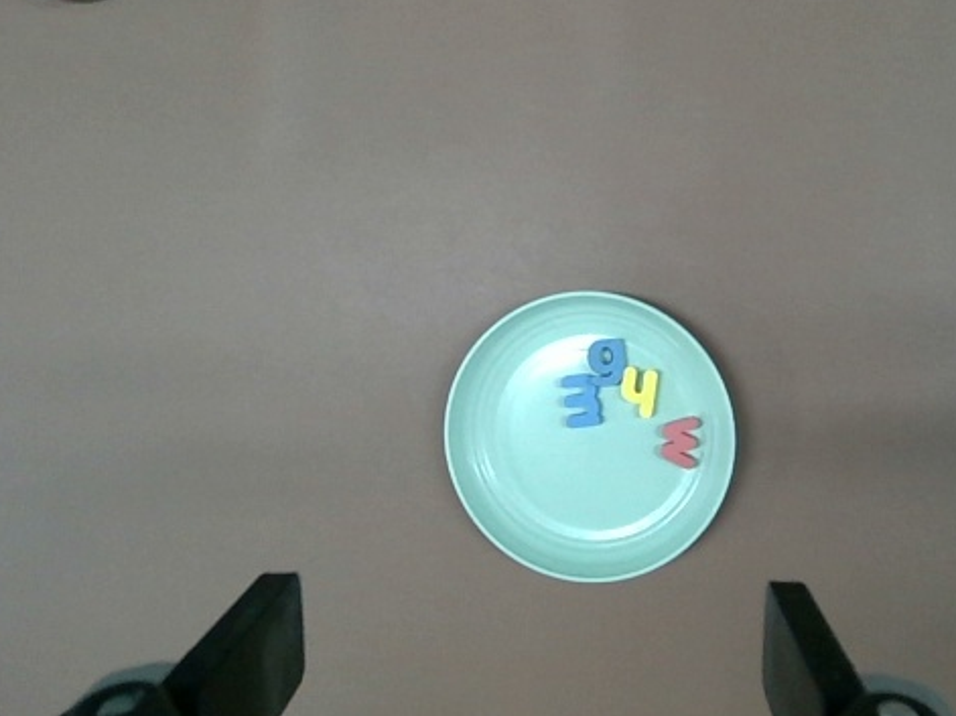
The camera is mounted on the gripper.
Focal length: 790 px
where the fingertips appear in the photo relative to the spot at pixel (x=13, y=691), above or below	above
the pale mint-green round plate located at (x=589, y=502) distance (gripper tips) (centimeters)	40
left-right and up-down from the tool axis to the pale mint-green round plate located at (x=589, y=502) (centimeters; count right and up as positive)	[1, -10]
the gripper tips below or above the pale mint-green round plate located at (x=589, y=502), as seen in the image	below
